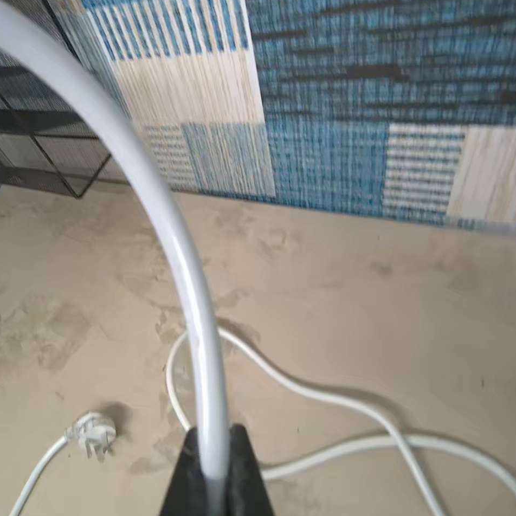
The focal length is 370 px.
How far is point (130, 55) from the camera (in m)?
0.475
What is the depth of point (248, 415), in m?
0.345
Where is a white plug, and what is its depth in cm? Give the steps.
Pixel: (91, 430)
Edges: (79, 419), (110, 449)
Apparent size = √((110 - 79)² + (449 - 419)²) = 43 px
Actual size ≈ 4.1 cm
Distance = focal length · actual size / apparent size = 370 · 4.1 / 43 = 35.3 cm
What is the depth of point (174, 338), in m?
0.420
